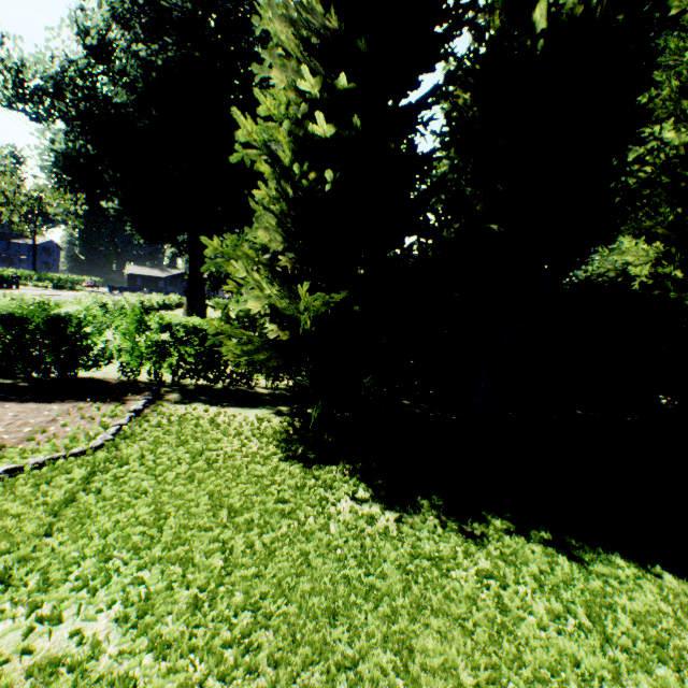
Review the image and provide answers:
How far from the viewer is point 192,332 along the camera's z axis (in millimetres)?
8234

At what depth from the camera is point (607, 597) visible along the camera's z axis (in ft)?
10.8

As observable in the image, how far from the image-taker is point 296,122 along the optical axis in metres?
5.60

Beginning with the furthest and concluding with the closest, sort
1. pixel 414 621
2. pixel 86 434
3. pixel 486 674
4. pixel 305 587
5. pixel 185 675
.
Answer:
pixel 86 434 > pixel 305 587 > pixel 414 621 > pixel 486 674 > pixel 185 675

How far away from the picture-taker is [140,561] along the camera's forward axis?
308 cm

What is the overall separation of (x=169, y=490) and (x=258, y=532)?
1.38m

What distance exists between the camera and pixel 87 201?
2125cm

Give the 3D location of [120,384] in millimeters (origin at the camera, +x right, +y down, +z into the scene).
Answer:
(-5532, 1000, 8531)

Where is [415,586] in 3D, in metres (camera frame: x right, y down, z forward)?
(0.65, 2.22, 3.14)

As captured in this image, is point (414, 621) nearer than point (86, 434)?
Yes

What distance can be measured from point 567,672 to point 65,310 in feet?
33.3

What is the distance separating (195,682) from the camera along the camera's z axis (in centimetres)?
224

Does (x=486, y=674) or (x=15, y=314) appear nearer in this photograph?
(x=486, y=674)

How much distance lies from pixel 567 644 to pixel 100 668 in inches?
136

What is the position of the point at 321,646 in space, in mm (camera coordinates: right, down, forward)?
(-161, 2210, 2512)

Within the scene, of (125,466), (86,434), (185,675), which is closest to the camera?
(185,675)

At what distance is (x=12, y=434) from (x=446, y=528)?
654cm

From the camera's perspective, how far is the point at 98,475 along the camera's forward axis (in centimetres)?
441

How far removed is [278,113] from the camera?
6176 millimetres

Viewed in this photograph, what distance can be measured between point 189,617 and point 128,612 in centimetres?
48

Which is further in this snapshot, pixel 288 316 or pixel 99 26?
pixel 99 26

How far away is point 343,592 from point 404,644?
60 cm

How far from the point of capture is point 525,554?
12.4 ft
